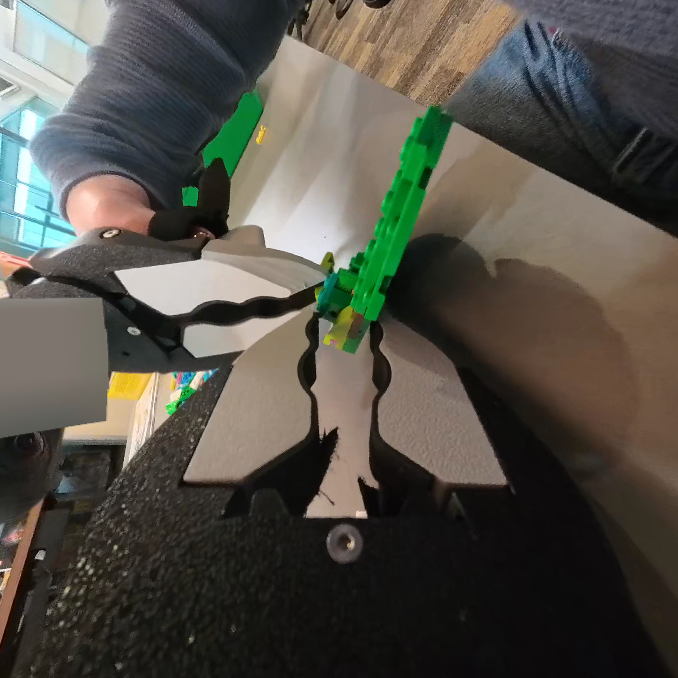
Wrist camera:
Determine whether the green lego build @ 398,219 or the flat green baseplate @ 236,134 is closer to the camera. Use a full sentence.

When the green lego build @ 398,219 and the flat green baseplate @ 236,134 are compared by distance to the camera, the closer is the green lego build.

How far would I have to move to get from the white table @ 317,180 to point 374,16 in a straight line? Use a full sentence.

The segment joining the white table @ 317,180 and point 374,16 has a length of 230.5 centimeters.

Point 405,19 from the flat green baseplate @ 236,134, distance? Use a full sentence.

A string stretched from point 405,19 to the flat green baseplate @ 236,134 would measure 171.5 centimeters.

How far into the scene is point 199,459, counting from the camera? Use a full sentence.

From where the picture was taken, point 199,459 is about 6.7 centimeters away.

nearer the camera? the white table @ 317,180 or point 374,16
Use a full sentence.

Looking at the white table @ 317,180 and point 374,16, the camera sits closer to the white table @ 317,180.

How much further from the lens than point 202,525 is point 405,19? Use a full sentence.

The distance from the camera to point 405,19 exceeds that to point 202,525 by 142.4 centimeters.

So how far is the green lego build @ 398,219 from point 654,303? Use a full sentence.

The real-world distance between the green lego build @ 398,219 and point 654,303 is approximately 7.7 centimeters.

